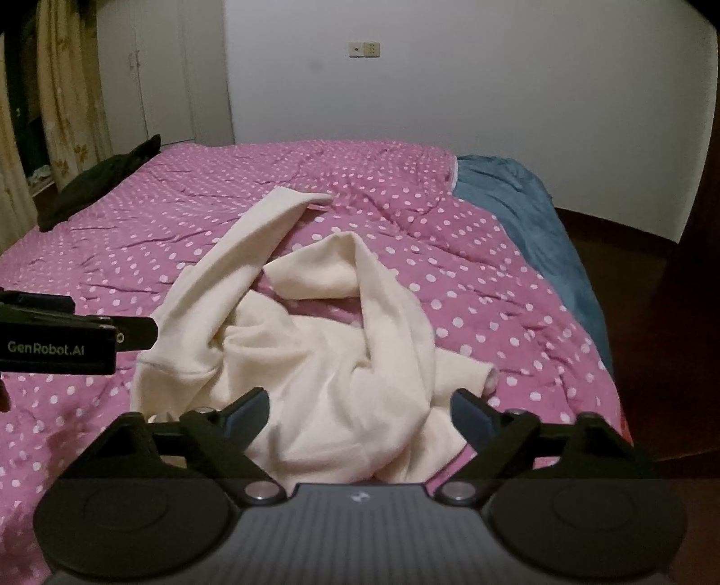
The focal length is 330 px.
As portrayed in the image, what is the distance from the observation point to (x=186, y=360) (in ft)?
0.67

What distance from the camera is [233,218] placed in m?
0.35

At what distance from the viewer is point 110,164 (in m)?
0.86

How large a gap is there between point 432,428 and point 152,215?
52.8 centimetres

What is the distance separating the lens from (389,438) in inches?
6.47

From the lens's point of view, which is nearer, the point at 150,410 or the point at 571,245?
the point at 150,410

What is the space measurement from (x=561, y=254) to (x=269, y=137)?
76.70 inches

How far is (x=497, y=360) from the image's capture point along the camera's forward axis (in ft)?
0.85

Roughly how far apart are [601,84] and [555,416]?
2146 mm

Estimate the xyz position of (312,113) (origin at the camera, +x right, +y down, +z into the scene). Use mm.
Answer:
(-284, -1182, 1757)

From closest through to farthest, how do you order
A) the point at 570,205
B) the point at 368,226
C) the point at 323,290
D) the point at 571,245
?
the point at 323,290
the point at 368,226
the point at 571,245
the point at 570,205

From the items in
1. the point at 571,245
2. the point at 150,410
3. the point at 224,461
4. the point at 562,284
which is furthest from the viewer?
the point at 571,245

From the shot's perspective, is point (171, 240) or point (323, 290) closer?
point (323, 290)

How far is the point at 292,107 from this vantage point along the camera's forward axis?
5.729ft

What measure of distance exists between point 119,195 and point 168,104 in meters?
1.26

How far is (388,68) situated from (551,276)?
1.67m

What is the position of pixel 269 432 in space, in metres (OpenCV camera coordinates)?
(-0.049, 0.067, 0.169)

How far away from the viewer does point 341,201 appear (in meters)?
0.56

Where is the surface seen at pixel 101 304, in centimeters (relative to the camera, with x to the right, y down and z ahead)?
(-29.2, -0.6, 29.5)

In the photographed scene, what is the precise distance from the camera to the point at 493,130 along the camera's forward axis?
5.328ft

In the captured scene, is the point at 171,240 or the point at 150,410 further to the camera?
the point at 171,240

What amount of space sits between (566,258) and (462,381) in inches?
17.85

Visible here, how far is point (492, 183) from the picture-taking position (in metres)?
0.75
